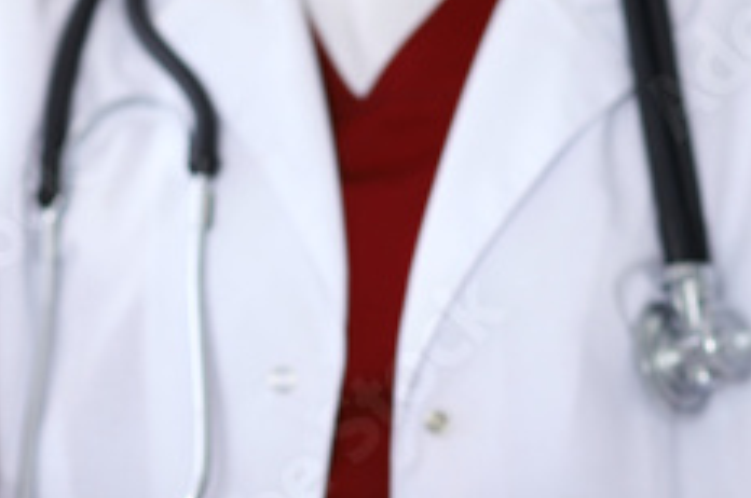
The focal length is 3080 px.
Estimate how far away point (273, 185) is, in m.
1.076
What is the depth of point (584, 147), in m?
1.068
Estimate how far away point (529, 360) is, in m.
1.050
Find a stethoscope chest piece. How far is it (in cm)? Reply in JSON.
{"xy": [694, 341], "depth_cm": 102.8}
